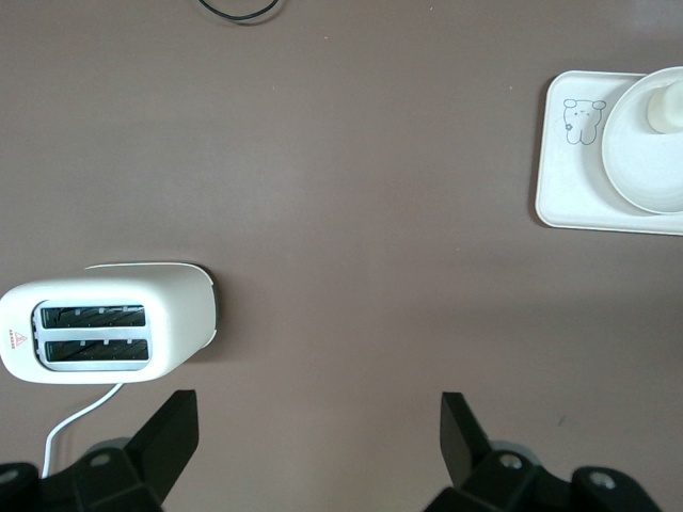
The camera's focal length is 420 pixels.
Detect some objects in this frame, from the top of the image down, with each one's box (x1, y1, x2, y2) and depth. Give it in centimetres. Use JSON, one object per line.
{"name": "white plate", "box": [602, 67, 683, 214], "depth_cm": 59.4}
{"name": "white tray", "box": [536, 71, 683, 235], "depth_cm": 60.1}

